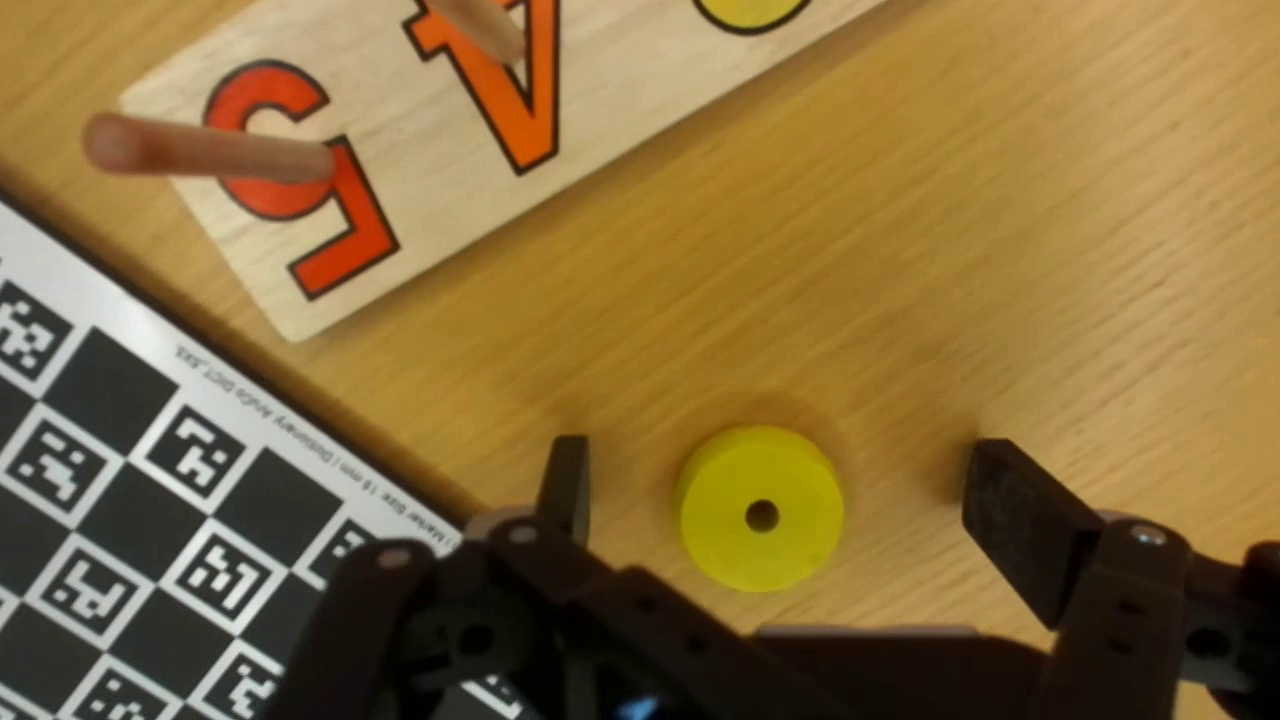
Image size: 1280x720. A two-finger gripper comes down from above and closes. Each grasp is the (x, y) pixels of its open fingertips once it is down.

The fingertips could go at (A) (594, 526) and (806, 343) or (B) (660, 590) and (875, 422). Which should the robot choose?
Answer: B

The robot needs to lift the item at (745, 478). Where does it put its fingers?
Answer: [[629, 540], [883, 462]]

